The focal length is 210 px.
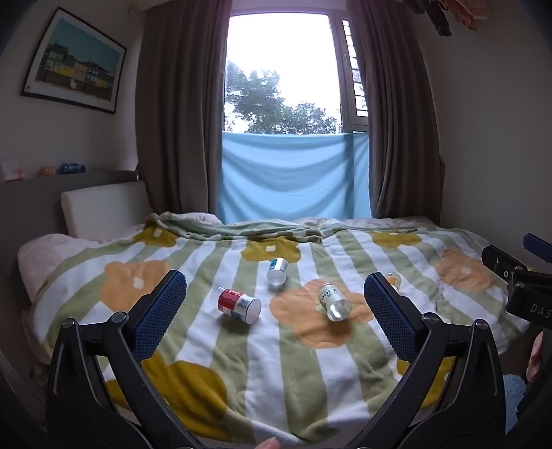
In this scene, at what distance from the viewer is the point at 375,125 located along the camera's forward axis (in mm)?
1254

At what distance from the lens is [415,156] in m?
1.264

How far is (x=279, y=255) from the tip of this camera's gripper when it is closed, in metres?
0.724

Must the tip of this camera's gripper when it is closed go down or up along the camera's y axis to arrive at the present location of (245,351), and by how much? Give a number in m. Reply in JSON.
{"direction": "down", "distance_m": 0.246}

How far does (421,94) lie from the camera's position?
116.8cm

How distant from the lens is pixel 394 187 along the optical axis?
130.0cm

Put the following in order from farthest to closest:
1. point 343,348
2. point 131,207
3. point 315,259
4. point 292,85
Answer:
point 292,85 > point 131,207 > point 315,259 > point 343,348

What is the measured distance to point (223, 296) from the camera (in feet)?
1.596

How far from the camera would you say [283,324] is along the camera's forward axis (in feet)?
1.505

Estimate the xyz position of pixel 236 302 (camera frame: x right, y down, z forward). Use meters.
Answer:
(-0.092, 0.211, 0.464)

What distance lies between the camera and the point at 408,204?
134.1cm

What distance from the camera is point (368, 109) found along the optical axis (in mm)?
1268

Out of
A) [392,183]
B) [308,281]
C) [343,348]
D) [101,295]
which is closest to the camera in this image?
[343,348]

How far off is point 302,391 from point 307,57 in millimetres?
1873

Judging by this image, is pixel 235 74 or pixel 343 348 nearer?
pixel 343 348

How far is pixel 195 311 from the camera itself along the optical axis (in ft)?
1.628

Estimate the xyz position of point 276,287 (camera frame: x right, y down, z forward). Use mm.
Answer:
(3, 231, 628)

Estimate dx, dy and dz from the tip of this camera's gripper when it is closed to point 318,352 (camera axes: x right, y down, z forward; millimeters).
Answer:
(87, 249, 227)

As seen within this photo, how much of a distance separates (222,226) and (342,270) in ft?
2.057

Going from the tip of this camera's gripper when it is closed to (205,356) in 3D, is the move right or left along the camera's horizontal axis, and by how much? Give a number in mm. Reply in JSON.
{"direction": "left", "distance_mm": 138}

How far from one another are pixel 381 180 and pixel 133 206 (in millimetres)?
1602

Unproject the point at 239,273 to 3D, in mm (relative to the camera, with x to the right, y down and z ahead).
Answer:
(-125, 208, 707)

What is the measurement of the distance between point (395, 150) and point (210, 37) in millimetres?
1497

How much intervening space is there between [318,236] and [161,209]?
1016 mm

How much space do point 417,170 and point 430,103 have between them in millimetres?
562

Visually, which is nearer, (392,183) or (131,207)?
(131,207)

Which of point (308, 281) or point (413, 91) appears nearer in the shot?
point (308, 281)
